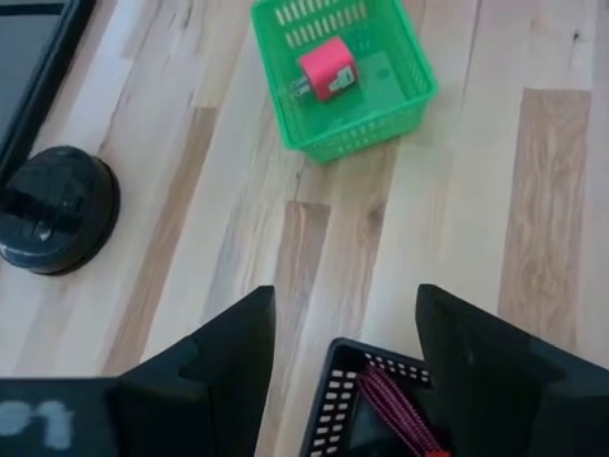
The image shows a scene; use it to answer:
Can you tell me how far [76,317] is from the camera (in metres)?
0.378

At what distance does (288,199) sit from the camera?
1.150ft

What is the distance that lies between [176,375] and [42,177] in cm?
41.9

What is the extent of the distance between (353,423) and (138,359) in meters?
0.187

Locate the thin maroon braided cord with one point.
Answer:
(392, 406)

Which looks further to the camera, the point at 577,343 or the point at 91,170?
the point at 91,170

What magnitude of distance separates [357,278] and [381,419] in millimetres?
99

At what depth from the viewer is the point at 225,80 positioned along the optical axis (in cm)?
41.3

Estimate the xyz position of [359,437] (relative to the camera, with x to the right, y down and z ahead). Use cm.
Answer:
(3.7, 14.0, 27.3)

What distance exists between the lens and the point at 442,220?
12.07 inches

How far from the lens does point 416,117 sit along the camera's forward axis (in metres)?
0.306

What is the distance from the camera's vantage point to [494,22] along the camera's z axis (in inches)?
13.59

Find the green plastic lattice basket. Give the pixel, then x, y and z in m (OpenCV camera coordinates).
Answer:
(381, 132), at (0.059, -0.074, 0.317)

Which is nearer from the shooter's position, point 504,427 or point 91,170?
point 504,427

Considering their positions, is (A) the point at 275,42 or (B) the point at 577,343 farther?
(A) the point at 275,42

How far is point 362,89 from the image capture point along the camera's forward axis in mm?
361

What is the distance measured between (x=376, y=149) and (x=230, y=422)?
0.301 m

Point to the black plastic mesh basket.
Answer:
(348, 381)

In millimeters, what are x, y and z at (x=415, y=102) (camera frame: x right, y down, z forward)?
(76, -87, 280)

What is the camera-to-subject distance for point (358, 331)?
30.0 cm
